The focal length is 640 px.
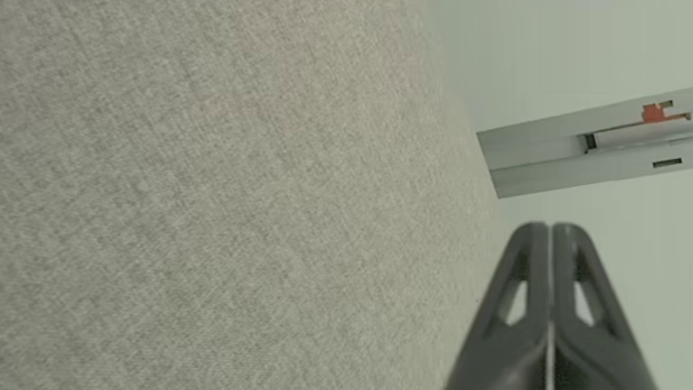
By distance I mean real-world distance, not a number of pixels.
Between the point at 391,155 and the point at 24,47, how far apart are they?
6.82 inches

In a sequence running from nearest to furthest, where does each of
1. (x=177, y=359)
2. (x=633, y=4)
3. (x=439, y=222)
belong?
(x=177, y=359) → (x=439, y=222) → (x=633, y=4)

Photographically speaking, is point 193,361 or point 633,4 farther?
point 633,4

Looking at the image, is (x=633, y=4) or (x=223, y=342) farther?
(x=633, y=4)

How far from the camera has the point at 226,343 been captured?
213 mm

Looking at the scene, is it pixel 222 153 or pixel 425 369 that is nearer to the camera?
pixel 222 153

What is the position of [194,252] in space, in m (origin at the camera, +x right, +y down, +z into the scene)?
(-0.043, 0.017, 0.209)

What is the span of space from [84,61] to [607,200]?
0.69 m

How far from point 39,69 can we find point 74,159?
2.3cm

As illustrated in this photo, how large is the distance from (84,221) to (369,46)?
0.584 feet

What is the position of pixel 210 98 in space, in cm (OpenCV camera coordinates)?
(-4.2, -3.1, 22.4)

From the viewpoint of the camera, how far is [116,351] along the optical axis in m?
0.18

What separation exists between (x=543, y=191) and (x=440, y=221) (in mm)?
472

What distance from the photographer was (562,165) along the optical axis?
29.93 inches

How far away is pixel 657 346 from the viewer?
2.760ft

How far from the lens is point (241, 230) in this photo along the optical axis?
0.23 meters

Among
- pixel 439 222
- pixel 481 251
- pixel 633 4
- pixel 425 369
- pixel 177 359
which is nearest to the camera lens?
pixel 177 359

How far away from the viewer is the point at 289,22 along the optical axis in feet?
0.88

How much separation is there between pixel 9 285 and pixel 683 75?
0.68 m

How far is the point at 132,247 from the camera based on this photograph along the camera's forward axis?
19.3 cm

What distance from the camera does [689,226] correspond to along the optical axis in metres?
0.73

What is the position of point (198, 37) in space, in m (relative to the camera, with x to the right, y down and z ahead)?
(-0.045, -0.051, 0.224)

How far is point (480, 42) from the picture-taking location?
0.72 m
